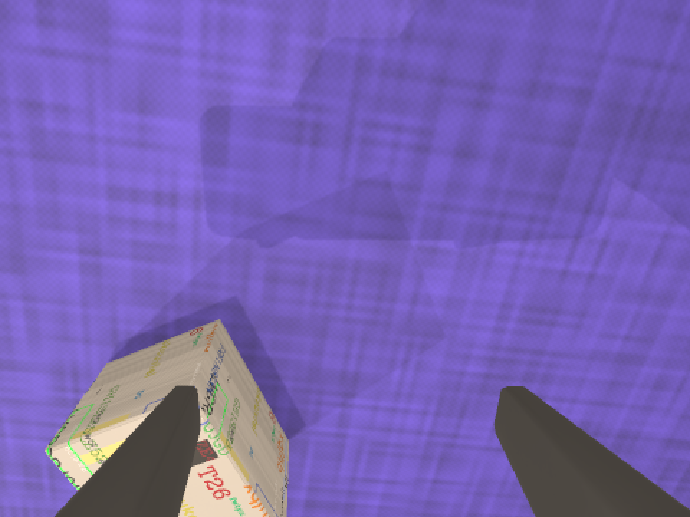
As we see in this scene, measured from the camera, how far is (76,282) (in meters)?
0.147

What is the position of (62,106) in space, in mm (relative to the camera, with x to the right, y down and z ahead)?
(-88, -47, 127)

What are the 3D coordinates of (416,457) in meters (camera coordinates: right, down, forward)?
(0.030, 0.087, 0.191)

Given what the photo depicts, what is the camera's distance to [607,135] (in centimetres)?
14.8

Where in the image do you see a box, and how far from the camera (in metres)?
[229, 431], 0.130 metres

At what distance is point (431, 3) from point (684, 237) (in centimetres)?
12.2

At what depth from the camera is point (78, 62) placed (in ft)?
0.404

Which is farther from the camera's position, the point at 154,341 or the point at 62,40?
the point at 154,341

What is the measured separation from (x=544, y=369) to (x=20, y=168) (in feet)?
0.673

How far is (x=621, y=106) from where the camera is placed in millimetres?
146

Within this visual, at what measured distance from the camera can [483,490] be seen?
201mm

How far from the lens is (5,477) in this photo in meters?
0.174

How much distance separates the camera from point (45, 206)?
0.448 ft

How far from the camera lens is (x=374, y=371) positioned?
0.567ft

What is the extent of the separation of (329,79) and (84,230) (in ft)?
0.318

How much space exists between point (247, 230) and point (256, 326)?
0.038 metres
